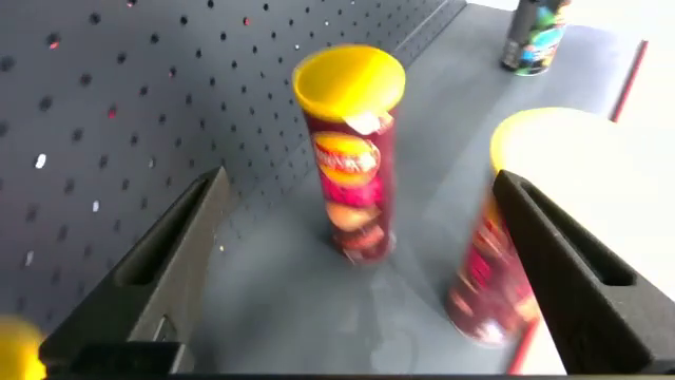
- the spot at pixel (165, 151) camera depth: 11.6 in
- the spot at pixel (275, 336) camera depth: 13.0 in
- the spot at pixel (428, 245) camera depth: 14.4 in
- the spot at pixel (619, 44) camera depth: 21.2 in
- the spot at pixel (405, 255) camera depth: 14.3 in
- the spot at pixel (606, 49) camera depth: 21.1 in
